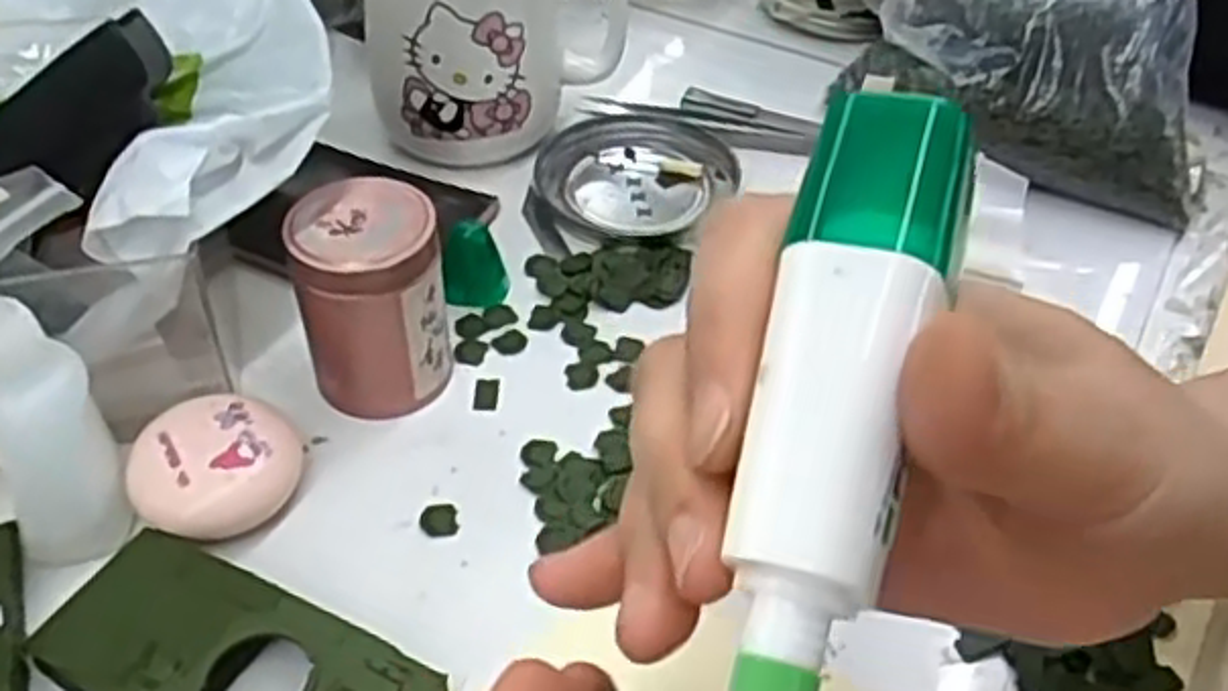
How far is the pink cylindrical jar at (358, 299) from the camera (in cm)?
36.5
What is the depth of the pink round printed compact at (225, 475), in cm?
34.5
